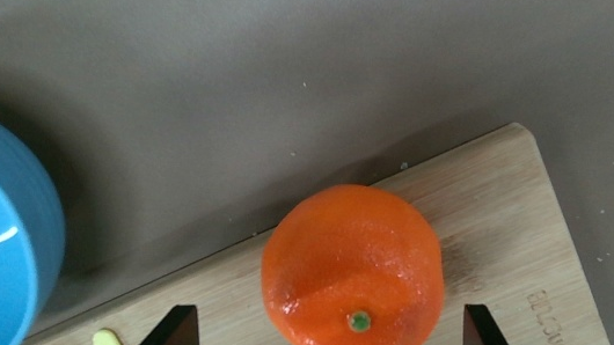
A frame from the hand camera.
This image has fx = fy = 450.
Question: From the camera's view, to reach the orange seen at (352,284), which way must the cutting board seen at (487,197) travel horizontally?
Answer: left

Question: Is the orange seen at (352,284) under 30 millimeters across?
Answer: no

Question: With respect to the cutting board seen at (487,197), does the orange seen at (352,284) appear down or up in the frame?
Answer: down

